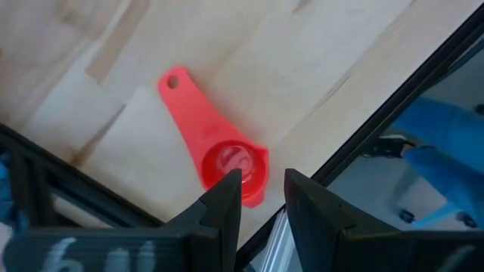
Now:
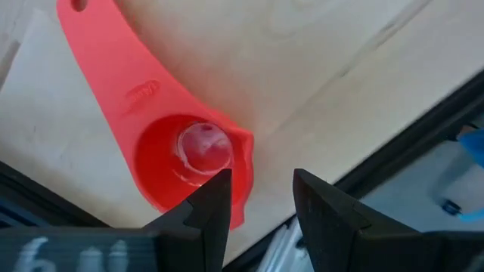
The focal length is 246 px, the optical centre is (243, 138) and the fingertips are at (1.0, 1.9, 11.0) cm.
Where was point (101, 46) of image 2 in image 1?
[188, 108]
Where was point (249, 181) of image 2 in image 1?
[266, 178]
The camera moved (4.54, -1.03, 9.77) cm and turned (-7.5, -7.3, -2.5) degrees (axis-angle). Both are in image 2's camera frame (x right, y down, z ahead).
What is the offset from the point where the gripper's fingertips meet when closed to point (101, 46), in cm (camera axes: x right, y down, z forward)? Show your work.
Same point in image 1: (188, 108)
Lens distortion: small
Corrected for the turn = (188, 108) rotated by (7.5, 7.3, 2.5) degrees = (221, 74)
Shift in x = 221 − 101 = 120 px
Pixels from centre = 221 − 243 = -22 px
Depth = (focal length × move right − pixels from centre × move ahead) ÷ shift = (246 × 4.54 − (-22) × 9.77) ÷ 120 = (1116.84 − (-214.94)) ÷ 120 = 1331.78 ÷ 120 = 11.1 cm
Right of the camera = (x − centre x) × depth ÷ focal length = (101 − 243) × 11.1 ÷ 246 = -6.4 cm
Down from the camera = (y − centre y) × depth ÷ focal length = (46 − 138) × 11.1 ÷ 246 = -4.2 cm
Offset = (right, down, depth) − fingertips = (-6.4, -4.2, 11.1) − (1.0, 1.9, 11.0) = (-7.4, -6.1, 0.1) cm
Between the fingers? no
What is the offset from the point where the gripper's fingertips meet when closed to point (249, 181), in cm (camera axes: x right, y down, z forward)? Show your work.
Same point in image 1: (266, 178)
Lens distortion: small
Corrected for the turn = (266, 178) rotated by (7.5, 7.3, 2.5) degrees = (297, 148)
Shift in x = 297 − 249 = 48 px
Pixels from centre = 297 − 243 = 54 px
Depth = (focal length × move right − pixels from centre × move ahead) ÷ shift = (246 × 4.54 − 54 × 9.77) ÷ 48 = (1116.84 − 527.58) ÷ 48 = 589.26 ÷ 48 = 12.3 cm
Right of the camera = (x − centre x) × depth ÷ focal length = (249 − 243) × 12.3 ÷ 246 = 0.3 cm
Down from the camera = (y − centre y) × depth ÷ focal length = (181 − 138) × 12.3 ÷ 246 = 2.1 cm
Offset = (right, down, depth) − fingertips = (0.3, 2.1, 12.3) − (1.0, 1.9, 11.0) = (-0.7, 0.2, 1.3) cm
Between the fingers? maybe
